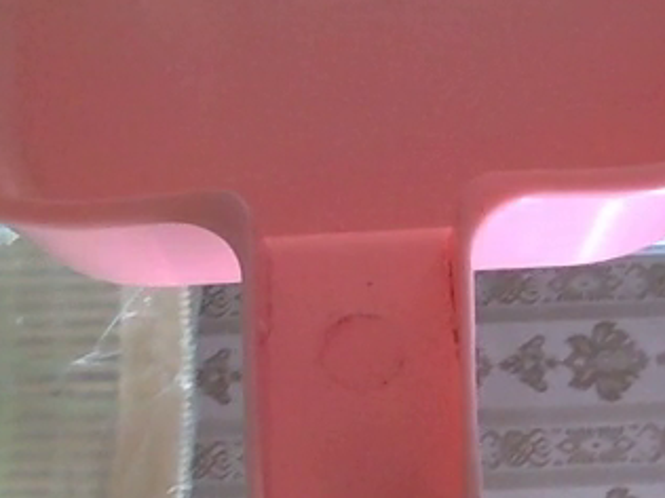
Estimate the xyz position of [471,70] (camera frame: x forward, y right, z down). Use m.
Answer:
(0.137, 0.023, -0.029)

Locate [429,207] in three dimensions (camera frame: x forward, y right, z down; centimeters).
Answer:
(13.1, 1.5, -0.6)

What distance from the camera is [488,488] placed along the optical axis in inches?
26.36

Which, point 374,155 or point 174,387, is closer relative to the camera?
point 374,155

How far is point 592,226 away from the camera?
0.329ft

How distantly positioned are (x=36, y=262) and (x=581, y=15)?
176mm

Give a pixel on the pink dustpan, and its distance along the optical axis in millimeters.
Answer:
(353,28), 139 millimeters

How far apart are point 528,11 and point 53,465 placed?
179mm

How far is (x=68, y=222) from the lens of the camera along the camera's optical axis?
9.4cm

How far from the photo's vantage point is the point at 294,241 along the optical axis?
0.312 ft

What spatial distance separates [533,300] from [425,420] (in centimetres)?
63.9

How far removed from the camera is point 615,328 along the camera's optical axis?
0.696 m

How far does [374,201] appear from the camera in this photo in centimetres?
13.2

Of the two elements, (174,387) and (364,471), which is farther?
(174,387)

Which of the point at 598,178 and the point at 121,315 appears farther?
the point at 121,315

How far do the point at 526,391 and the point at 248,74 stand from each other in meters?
0.596

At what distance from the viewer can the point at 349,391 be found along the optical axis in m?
0.089

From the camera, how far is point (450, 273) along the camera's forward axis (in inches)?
3.63
